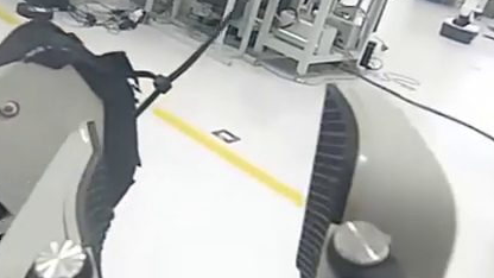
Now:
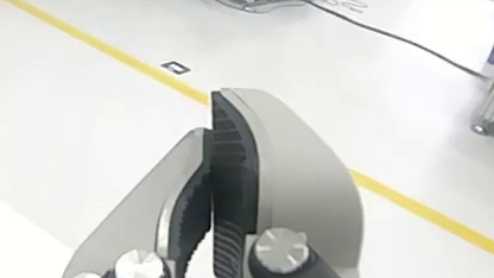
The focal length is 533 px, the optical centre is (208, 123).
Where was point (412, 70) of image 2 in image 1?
[466, 153]
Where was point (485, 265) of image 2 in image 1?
out of view
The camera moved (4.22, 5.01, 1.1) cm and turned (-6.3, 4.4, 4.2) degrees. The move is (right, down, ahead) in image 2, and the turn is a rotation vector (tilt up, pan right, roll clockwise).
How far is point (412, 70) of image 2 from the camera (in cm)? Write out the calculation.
Match in image 1: (466, 153)
Lens distortion: small
Without the rotation = (466, 153) rotated by (6.3, -4.4, -4.2) degrees = (417, 77)
Disparity in y = 77 - 70 = 7 px, too small to triangulate
Estimated depth ≈ 361.1 cm
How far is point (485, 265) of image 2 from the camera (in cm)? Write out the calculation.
Match in image 1: out of view, so can't triangulate
Estimated depth ≈ 191.0 cm
